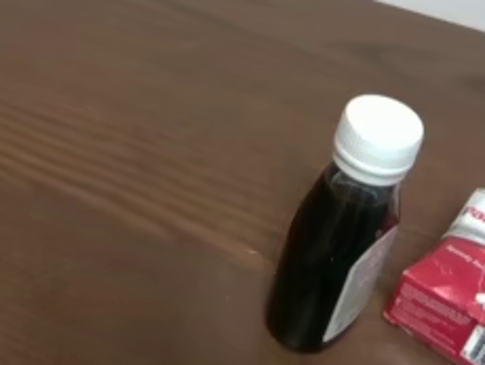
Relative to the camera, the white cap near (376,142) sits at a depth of 0.239m.
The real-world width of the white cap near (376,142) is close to 0.029m.
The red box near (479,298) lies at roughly 0.286m from the camera.
